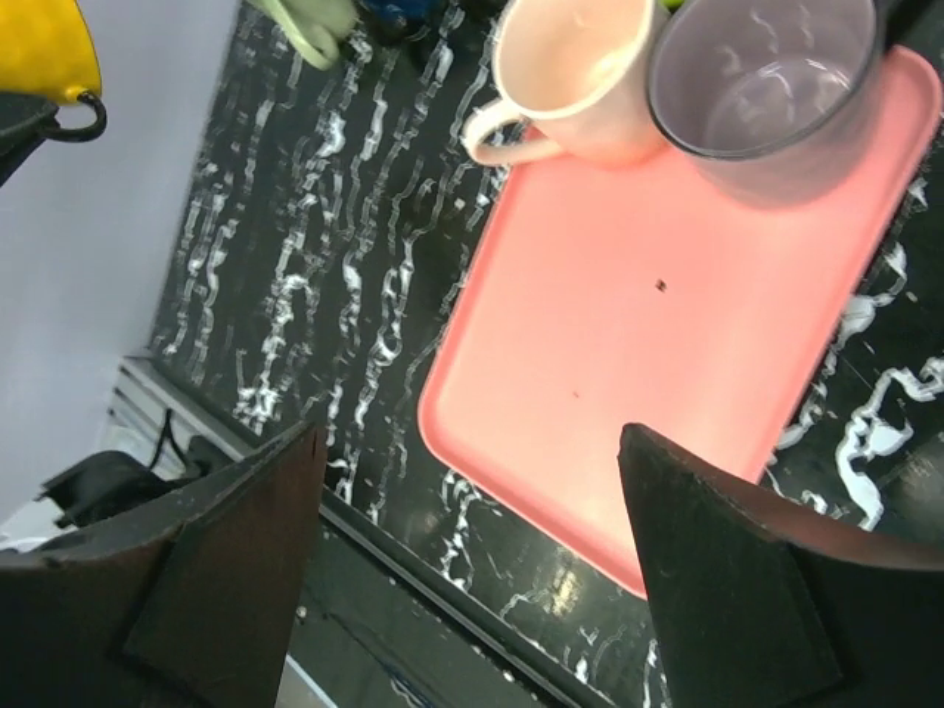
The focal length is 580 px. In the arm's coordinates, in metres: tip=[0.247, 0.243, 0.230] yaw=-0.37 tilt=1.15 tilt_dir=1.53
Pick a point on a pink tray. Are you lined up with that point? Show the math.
Pink tray: at (568, 345)
Where the gripper would land if lowered vertically: (703, 446)
Error right in the image ~ -0.078 m
Error up in the image ~ 0.065 m
Image right, in the arm's axes = (cos(yaw), sin(yaw)) = (cos(-0.37), sin(-0.37)) = (0.932, -0.362)
Image up, in the arm's axes = (-sin(yaw), cos(yaw)) = (0.362, 0.932)
Move = error right * image right + error up * image up = -0.078 * (0.932, -0.362) + 0.065 * (0.362, 0.932) = (-0.049, 0.089) m
Goal = tip + move = (0.247, 0.243) + (-0.049, 0.089) = (0.198, 0.332) m
Distance to move = sqrt((-0.049)**2 + 0.089**2) = 0.102 m
Lined up (within 0.02 m)? 0.102 >= 0.02, so no
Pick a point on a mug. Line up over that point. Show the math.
Mug: at (571, 58)
Where the gripper would land if lowered vertically: (703, 446)
Error right in the image ~ -0.042 m
Error up in the image ~ 0.225 m
Image right, in the arm's axes = (cos(yaw), sin(yaw)) = (cos(-0.37), sin(-0.37)) = (0.932, -0.362)
Image up, in the arm's axes = (-sin(yaw), cos(yaw)) = (0.362, 0.932)
Move = error right * image right + error up * image up = -0.042 * (0.932, -0.362) + 0.225 * (0.362, 0.932) = (0.042, 0.225) m
Goal = tip + move = (0.247, 0.243) + (0.042, 0.225) = (0.289, 0.468) m
Distance to move = sqrt(0.042**2 + 0.225**2) = 0.229 m
Lined up before the move (within 0.02 m)? 0.229 >= 0.02, so no
